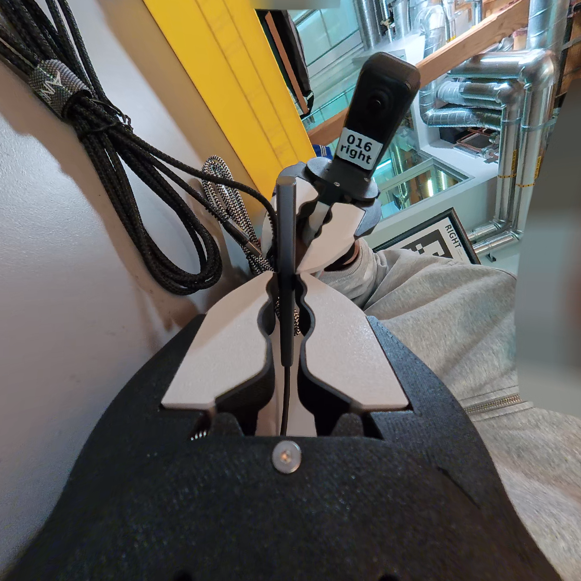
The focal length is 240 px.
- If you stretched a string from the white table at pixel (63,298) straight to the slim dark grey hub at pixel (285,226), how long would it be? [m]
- 0.089 metres
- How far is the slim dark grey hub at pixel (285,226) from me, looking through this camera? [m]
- 0.115 metres
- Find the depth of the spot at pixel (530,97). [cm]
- 188.5 centimetres
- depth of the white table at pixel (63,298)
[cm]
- 8.6 centimetres
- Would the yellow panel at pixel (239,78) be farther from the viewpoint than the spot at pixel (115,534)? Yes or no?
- Yes
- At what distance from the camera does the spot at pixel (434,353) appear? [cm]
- 32.8 centimetres
